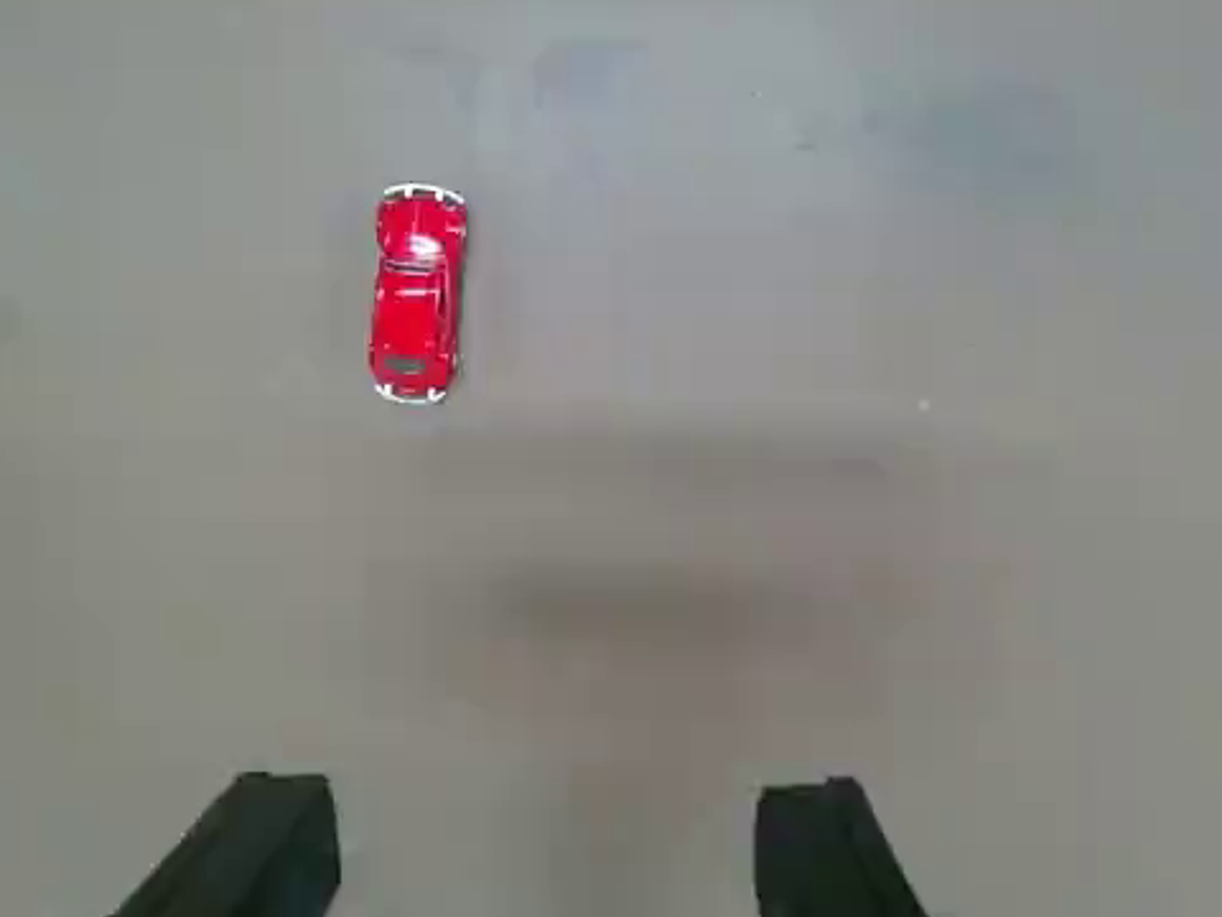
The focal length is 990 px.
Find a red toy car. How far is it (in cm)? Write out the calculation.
Position in the image: (413, 347)
Edge pixels: (411, 403), (424, 185)
Apparent size = √((424 - 411)² + (403 - 185)²) = 218 px
True size ≈ 11.7 cm
Distance = focal length · true size / apparent size = 990 · 11.7 / 218 = 53.1 cm
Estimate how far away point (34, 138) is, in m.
0.530
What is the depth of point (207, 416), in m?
0.566
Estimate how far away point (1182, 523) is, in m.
0.571
